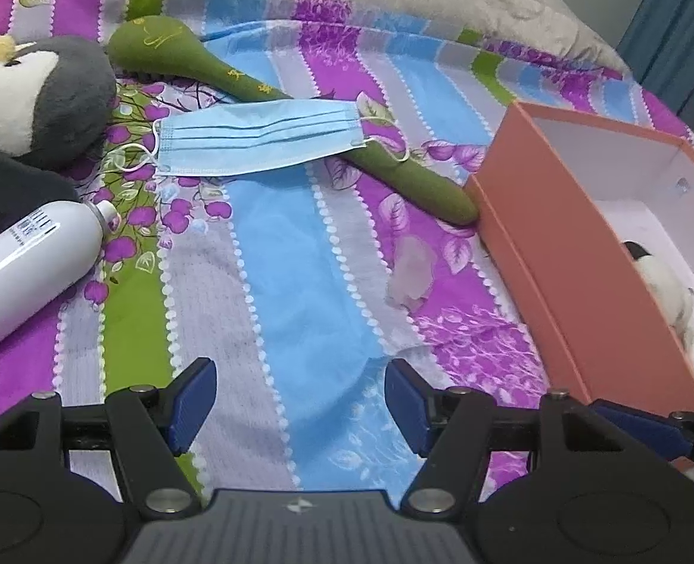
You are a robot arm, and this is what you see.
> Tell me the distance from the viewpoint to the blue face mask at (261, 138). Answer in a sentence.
From where the picture was taken, the blue face mask at (261, 138) is about 37.1 centimetres away.
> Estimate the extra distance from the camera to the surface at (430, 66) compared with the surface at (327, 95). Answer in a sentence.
Along the optical axis, the surface at (430, 66) is offset behind the surface at (327, 95) by 10.4 centimetres.
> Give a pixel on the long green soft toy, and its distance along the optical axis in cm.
(214, 69), 41.7 centimetres
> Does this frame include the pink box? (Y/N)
Y.
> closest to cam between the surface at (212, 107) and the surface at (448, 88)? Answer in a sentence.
Of the surface at (212, 107) and the surface at (448, 88), the shallower in depth is the surface at (212, 107).
